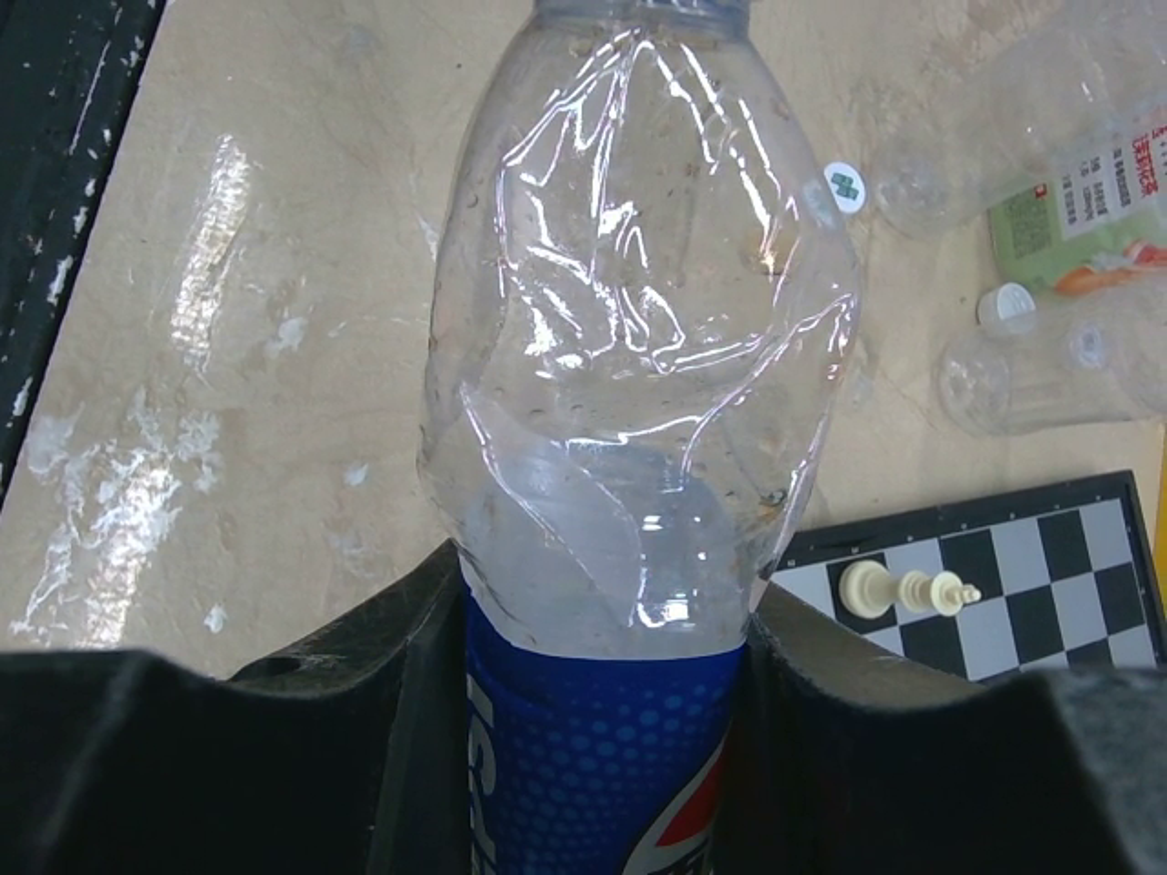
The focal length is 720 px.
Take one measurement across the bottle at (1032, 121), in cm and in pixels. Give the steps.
Actual span ~ 6.1 cm
Endpoints: (988, 62), (1066, 165)
Apparent span = sqrt((1066 - 988)**2 + (165 - 62)**2) = 129 px
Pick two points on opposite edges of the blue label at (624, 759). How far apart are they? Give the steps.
Actual span ~ 3.3 cm
Endpoints: (468, 734), (716, 775)
Apparent span = sqrt((716 - 468)**2 + (775 - 734)**2) = 251 px
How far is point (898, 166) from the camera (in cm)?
38.6
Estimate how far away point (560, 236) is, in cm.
7.1
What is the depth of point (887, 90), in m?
0.415
